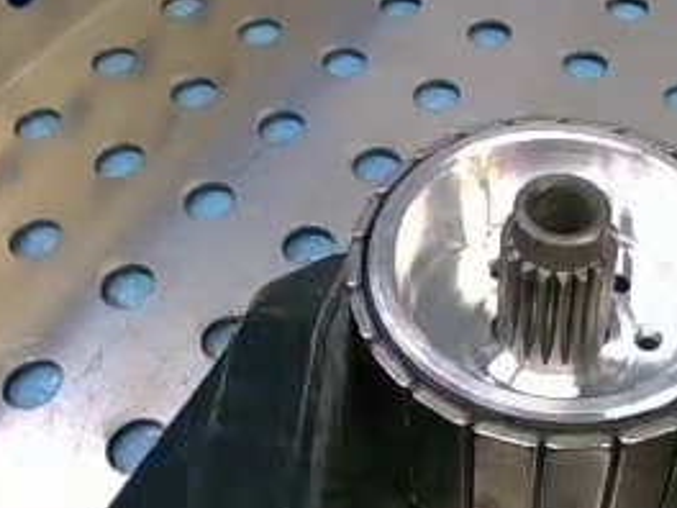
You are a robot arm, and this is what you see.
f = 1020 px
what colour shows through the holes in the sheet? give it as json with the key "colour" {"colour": "blue"}
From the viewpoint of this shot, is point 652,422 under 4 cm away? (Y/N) N.
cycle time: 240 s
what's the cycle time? 240 s
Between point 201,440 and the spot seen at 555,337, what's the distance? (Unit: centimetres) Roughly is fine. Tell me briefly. roughly 3 cm
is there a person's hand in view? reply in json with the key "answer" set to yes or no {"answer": "no"}
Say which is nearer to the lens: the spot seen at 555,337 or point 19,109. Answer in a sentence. The nearer one is the spot seen at 555,337.
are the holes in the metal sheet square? no, they're round
